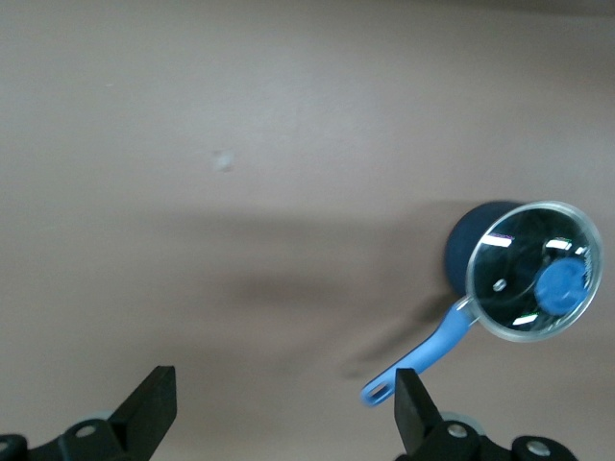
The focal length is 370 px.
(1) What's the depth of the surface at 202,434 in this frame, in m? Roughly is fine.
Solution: Seen from the camera, the surface at 202,434 lies at a depth of 0.54 m.
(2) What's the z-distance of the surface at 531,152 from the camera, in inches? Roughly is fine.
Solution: The surface at 531,152 sits 20 in from the camera.
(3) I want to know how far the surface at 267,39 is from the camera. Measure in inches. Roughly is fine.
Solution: The camera sees the surface at 267,39 at a depth of 18 in.
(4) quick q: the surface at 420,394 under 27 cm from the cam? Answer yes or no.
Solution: yes
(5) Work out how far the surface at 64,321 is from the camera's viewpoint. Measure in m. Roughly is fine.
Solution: The camera is separated from the surface at 64,321 by 0.49 m.
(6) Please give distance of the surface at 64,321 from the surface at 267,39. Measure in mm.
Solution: The distance of the surface at 64,321 from the surface at 267,39 is about 452 mm.
